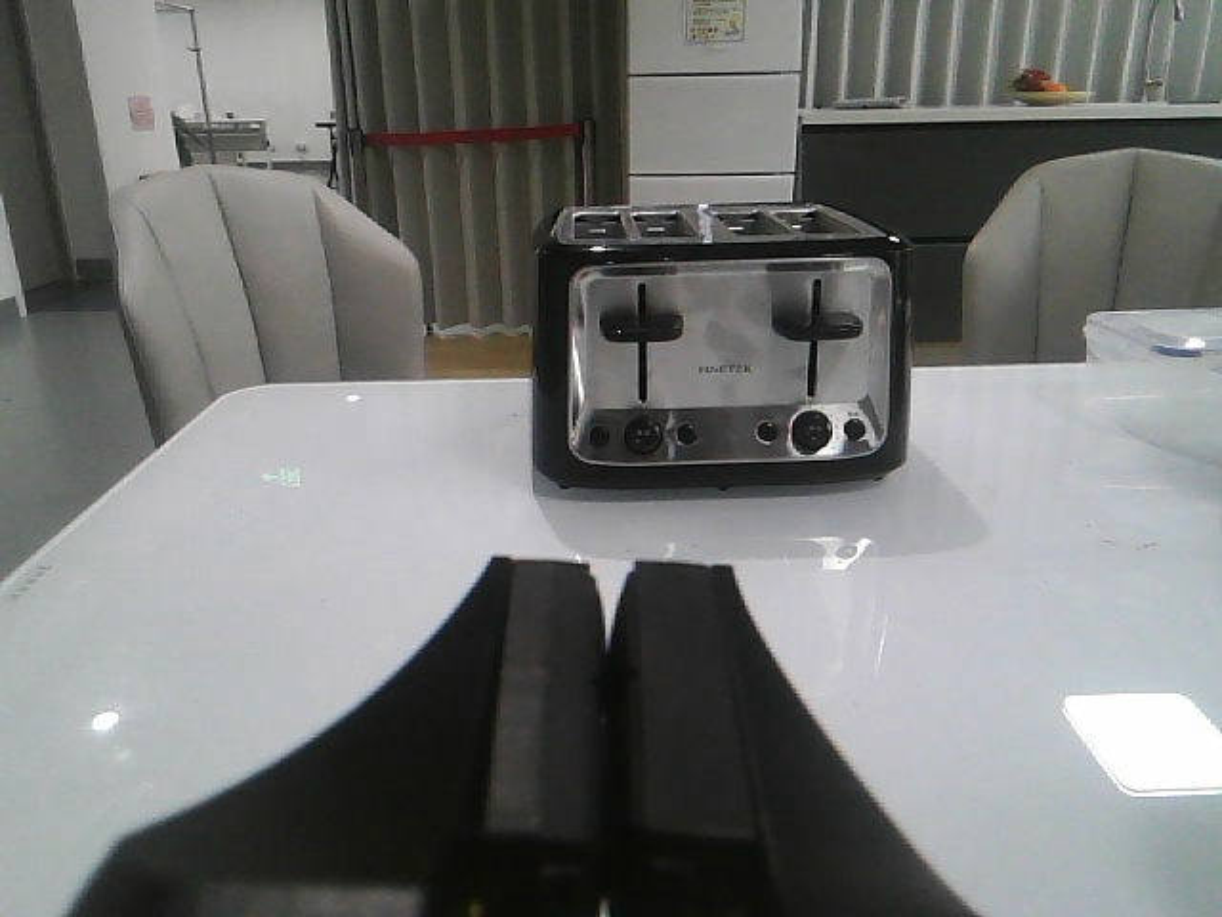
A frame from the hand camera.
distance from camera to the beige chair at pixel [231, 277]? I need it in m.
1.527 m
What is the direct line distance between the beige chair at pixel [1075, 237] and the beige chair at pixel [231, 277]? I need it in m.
1.448 m
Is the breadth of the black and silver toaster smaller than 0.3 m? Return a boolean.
true
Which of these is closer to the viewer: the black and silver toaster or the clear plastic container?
the black and silver toaster
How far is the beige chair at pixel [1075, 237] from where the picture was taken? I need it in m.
1.671 m
